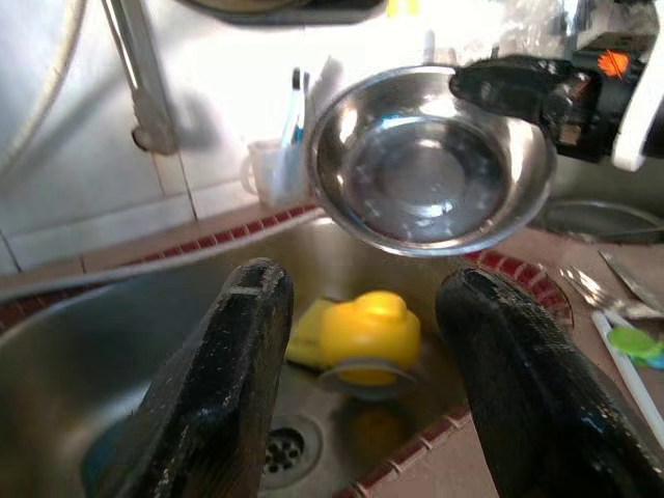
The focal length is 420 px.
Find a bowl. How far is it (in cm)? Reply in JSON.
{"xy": [425, 173], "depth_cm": 28.2}
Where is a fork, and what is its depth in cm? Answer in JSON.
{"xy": [630, 308], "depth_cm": 28.3}
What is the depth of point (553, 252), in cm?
36.6
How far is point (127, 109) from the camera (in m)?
0.444
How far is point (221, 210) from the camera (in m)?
0.539
